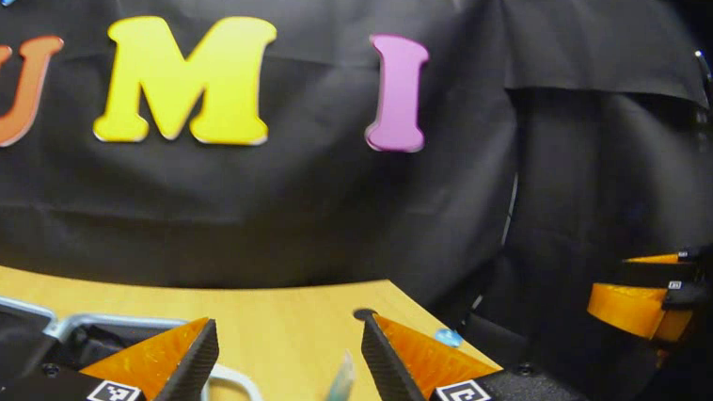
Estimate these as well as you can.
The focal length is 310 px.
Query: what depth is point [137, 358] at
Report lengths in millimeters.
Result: 74
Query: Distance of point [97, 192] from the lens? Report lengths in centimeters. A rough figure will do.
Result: 40
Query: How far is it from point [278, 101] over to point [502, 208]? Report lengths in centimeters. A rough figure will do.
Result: 63
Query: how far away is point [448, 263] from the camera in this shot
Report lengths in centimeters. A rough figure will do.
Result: 75
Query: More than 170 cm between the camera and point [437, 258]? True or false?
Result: false
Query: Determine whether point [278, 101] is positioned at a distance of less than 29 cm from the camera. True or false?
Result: false
